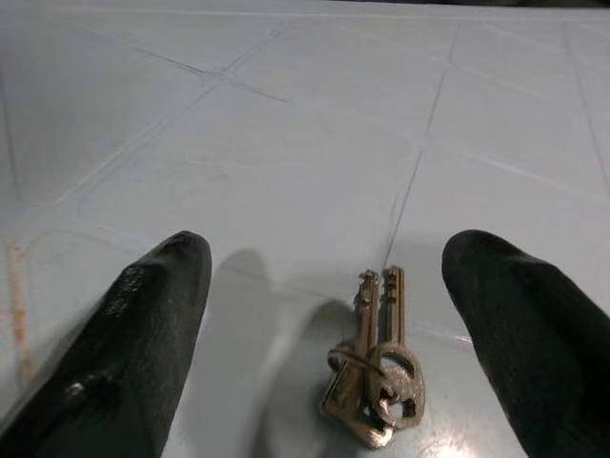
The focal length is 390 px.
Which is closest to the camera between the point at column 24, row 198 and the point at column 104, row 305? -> The point at column 104, row 305
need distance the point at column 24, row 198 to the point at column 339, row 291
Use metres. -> 0.114m
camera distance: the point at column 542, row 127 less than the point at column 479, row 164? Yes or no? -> No
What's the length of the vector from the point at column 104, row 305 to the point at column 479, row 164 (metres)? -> 0.195m
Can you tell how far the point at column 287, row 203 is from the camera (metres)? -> 0.157m
